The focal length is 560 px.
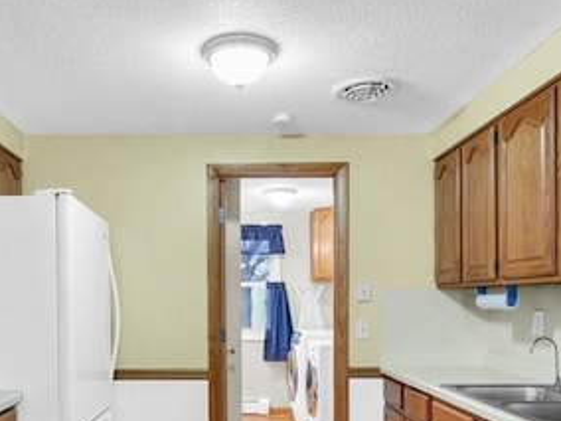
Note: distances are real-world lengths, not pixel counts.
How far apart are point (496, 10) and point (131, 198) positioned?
2.08 metres

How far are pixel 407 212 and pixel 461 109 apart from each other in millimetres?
656

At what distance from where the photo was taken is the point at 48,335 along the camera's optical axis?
2189 mm

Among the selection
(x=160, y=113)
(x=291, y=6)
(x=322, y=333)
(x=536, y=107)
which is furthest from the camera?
(x=322, y=333)

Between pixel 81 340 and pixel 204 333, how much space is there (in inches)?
38.4

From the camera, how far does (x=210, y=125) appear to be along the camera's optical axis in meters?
3.21

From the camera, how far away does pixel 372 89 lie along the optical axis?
8.94ft

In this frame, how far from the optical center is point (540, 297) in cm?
284

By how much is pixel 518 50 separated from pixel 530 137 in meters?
0.34

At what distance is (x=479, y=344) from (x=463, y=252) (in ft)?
2.26

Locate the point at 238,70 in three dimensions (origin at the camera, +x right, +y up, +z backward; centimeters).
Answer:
(-18, 52, -223)

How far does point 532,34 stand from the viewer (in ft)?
7.59

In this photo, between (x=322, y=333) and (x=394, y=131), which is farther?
(x=322, y=333)

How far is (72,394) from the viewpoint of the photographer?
87.1 inches

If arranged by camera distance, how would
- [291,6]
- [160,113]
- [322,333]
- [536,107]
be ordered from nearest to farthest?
1. [291,6]
2. [536,107]
3. [160,113]
4. [322,333]

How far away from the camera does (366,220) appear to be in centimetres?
342

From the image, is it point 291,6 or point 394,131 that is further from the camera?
point 394,131

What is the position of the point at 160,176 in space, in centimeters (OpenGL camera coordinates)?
(-72, 19, -331)

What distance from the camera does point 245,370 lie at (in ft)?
20.1

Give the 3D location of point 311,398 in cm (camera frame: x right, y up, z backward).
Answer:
(26, -168, -487)

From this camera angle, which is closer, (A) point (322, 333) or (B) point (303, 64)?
(B) point (303, 64)

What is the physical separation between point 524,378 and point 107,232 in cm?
228

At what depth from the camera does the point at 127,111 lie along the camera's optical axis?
293cm
